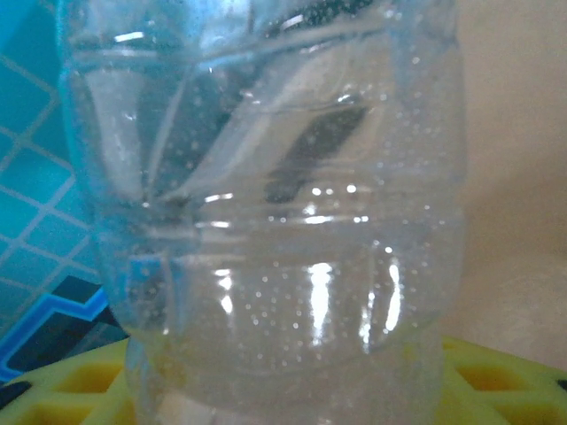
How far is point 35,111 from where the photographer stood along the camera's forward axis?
20.2cm

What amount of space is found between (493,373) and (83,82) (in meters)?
0.239

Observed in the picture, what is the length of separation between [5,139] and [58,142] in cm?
2.7

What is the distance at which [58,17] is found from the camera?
0.593ft

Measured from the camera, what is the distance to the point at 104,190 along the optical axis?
0.230m

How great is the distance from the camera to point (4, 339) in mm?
294

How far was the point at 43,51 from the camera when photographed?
0.186 metres

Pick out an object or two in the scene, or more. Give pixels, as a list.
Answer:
- clear bottle [275, 222]

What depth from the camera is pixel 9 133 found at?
0.204 metres

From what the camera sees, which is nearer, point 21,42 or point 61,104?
point 21,42

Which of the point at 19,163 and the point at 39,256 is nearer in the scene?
the point at 19,163

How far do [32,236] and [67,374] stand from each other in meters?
0.230

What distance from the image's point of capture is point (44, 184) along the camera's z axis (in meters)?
0.229

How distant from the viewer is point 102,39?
0.202 m

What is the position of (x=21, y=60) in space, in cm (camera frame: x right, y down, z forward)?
(-14.2, -8.4, 18.5)

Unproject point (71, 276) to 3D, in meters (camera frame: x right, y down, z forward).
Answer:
(-0.173, 0.049, 0.279)

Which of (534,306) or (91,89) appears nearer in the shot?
(91,89)

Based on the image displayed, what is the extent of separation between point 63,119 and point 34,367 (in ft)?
0.835
